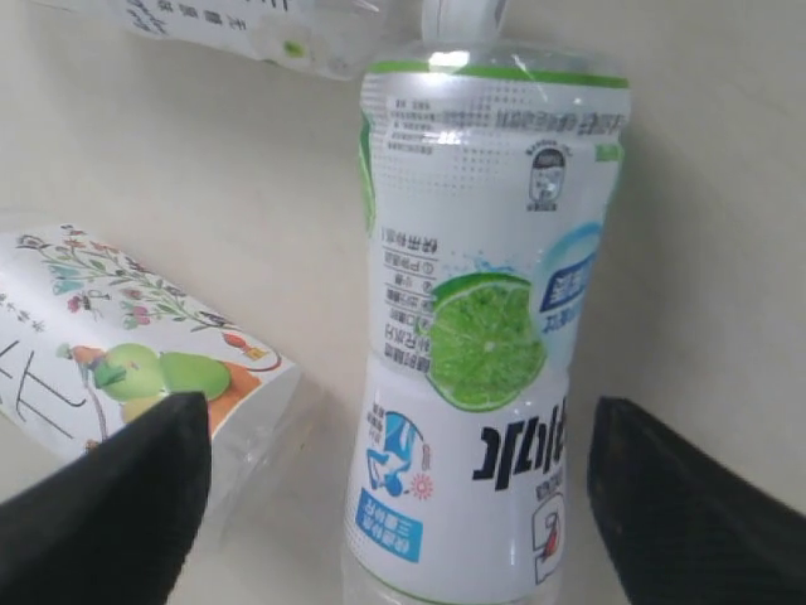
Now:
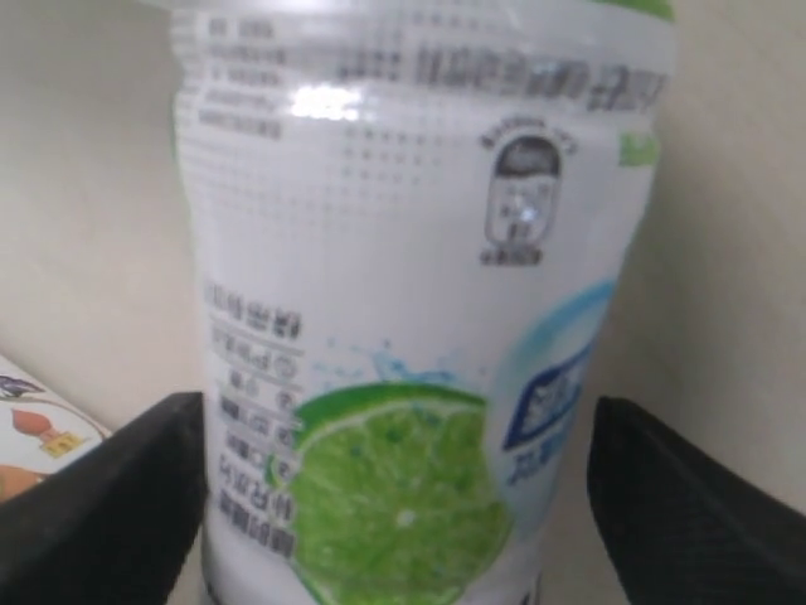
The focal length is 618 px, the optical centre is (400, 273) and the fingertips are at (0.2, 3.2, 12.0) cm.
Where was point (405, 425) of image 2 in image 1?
[489, 295]
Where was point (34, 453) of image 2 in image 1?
[241, 357]
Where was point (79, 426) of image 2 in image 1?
[261, 345]
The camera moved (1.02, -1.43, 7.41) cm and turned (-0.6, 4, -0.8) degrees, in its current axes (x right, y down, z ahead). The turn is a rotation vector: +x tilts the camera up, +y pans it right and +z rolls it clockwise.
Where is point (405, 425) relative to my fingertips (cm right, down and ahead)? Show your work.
Match in image 1: (489, 295)
Lens distortion: small
With the camera's turn undone = (489, 295) rotated by (0.6, -4, 0.8) degrees = (445, 289)
Shift in y = 289 - 425 = -136 px
Pixels from centre = 289 - 273 = 16 px
Depth = (focal length * move down - pixels from centre * move ahead) / shift = (618 * (-1.43) - 16 * 7.41) / (-136) = (-883.74 - 118.56) / (-136) = -1002.3 / (-136) = 7.4 cm
Right of the camera = (x - centre x) * depth / focal length = (405 - 400) * 7.4 / 618 = 0.1 cm
Down from the camera = (y - centre y) * depth / focal length = (425 - 273) * 7.4 / 618 = 1.8 cm
From the fingertips = (right, down, depth) - fingertips = (0.1, 1.8, 7.4) - (0.2, 3.2, 12.0) = (-0.1, -1.4, -4.6) cm
Would closing now pinch that exact spot? no
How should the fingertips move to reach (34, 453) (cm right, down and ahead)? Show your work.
Match in image 1: (241, 357)
Lens distortion: small
With the camera's turn undone = (241, 357) rotated by (0.6, -4, 0.8) degrees = (193, 350)
Shift in x = 193 - 34 = 159 px
Pixels from centre = 193 - 400 = -207 px
Depth = (focal length * move right - pixels from centre * move ahead) / shift = (618 * 1.02 - (-207) * 7.41) / 159 = (630.36 - (-1533.87)) / 159 = 2164.23 / 159 = 13.6 cm
Right of the camera: about -7.9 cm
Down from the camera: about 3.9 cm
From the fingertips = (right, down, depth) - fingertips = (-7.9, 3.9, 13.6) - (0.2, 3.2, 12.0) = (-8.1, 0.7, 1.6) cm
Would closing now pinch that exact spot? no
